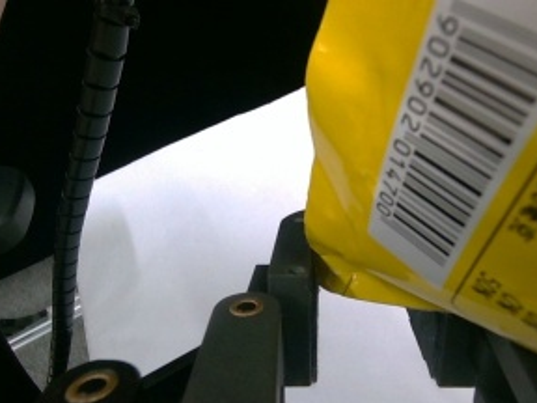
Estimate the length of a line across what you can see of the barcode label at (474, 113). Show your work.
Physical size ≈ 1.6 cm
Endpoints: (412, 76), (522, 142)
Apparent size = sqrt((522 - 412)^2 + (142 - 76)^2) = 128 px
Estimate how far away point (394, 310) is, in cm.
23.2
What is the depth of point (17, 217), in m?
0.238
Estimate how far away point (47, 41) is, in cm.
75.6
